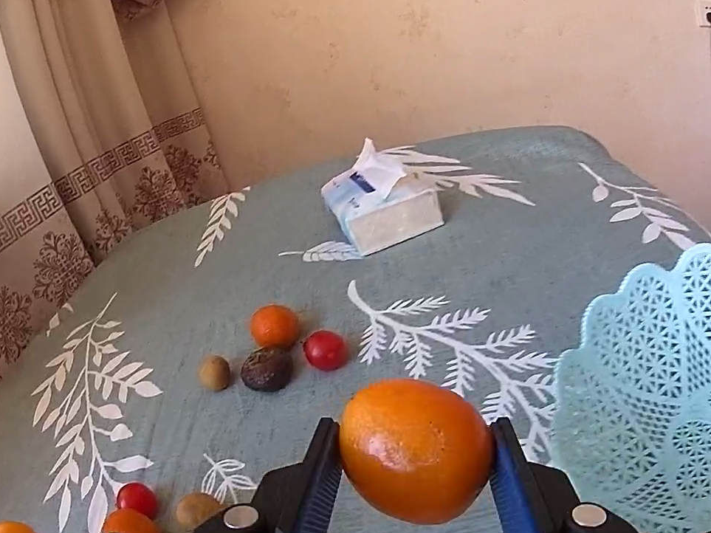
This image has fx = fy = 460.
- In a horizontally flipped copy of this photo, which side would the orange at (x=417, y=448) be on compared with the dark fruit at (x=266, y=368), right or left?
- left
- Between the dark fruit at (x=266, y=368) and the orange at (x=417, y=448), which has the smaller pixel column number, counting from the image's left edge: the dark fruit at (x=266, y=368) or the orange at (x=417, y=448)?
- the dark fruit
